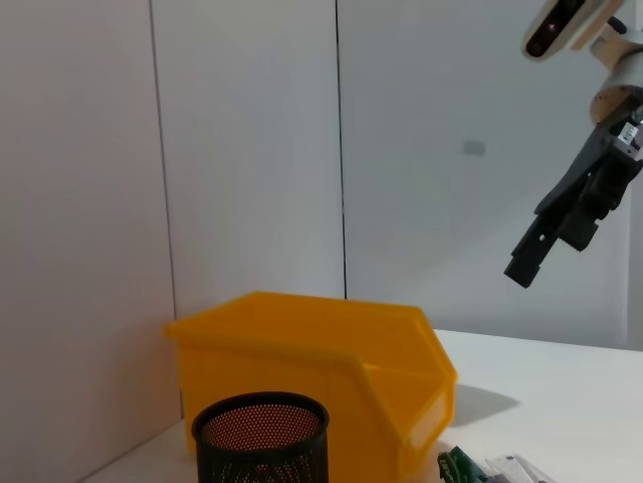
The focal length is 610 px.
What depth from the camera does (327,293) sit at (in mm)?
907

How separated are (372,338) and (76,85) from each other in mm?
331

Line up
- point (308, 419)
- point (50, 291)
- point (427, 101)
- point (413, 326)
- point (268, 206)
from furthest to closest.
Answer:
point (427, 101) → point (268, 206) → point (413, 326) → point (50, 291) → point (308, 419)

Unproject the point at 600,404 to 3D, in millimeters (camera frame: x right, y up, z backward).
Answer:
(287, -160, -622)

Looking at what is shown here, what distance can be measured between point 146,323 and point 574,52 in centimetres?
63.5

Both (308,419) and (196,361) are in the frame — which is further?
(196,361)

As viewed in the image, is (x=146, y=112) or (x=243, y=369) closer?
(x=243, y=369)

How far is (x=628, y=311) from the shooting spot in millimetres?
839

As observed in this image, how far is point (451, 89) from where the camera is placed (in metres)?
0.86

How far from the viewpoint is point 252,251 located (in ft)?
2.36

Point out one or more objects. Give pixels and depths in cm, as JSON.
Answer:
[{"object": "large yellow bin", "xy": [322, 352], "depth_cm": 44.8}]

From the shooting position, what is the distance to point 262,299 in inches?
24.38

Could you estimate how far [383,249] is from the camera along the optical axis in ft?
3.06

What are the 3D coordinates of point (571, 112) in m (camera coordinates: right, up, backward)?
(0.340, 0.176, -0.820)

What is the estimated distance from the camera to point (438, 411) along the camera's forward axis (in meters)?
0.51

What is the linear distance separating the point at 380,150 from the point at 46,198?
21.57 inches

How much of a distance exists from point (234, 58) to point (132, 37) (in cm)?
15.7

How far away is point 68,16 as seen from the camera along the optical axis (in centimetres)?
47.4
